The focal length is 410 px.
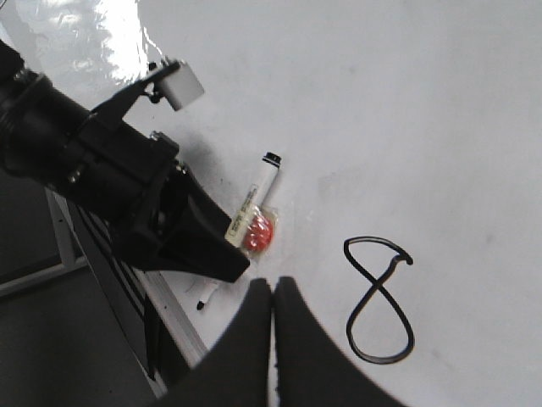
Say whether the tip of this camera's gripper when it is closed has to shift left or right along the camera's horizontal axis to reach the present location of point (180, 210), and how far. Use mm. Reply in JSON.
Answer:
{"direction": "left", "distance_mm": 60}

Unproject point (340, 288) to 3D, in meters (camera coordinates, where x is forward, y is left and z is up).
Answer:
(0.291, -0.047, -0.066)

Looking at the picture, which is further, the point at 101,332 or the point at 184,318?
the point at 101,332

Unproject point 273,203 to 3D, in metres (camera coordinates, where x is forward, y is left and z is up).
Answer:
(0.336, 0.000, -0.008)

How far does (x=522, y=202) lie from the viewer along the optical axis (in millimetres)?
249

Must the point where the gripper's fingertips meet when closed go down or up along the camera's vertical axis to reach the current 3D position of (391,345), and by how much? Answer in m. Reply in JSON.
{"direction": "down", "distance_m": 0.064}

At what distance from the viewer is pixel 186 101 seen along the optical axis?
0.26 metres

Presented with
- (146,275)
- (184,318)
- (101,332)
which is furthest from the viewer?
(101,332)

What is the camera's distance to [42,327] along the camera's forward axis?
131.2 cm

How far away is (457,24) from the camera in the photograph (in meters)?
0.30

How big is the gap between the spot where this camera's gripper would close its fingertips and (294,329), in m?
0.03

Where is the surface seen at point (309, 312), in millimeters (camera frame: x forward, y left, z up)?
(93, -8, -26)

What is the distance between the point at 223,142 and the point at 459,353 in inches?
9.76

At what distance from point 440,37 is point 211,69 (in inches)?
8.38

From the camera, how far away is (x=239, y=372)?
0.230 feet

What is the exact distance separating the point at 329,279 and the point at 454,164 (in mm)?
115

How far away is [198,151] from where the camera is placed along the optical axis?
392mm

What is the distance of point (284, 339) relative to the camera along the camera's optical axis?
82mm

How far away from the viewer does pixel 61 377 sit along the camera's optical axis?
1217 millimetres

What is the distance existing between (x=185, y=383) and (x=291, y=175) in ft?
0.90

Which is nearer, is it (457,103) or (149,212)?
(149,212)

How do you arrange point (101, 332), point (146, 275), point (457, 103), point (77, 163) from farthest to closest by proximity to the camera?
point (101, 332) → point (146, 275) → point (457, 103) → point (77, 163)

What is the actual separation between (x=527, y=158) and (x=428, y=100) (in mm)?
75

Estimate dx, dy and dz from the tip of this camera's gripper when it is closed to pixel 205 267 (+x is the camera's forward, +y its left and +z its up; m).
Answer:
(0.162, 0.047, -0.017)

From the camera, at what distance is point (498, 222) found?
0.25 metres

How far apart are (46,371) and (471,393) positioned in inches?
53.32

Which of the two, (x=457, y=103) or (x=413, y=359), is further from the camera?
(x=457, y=103)
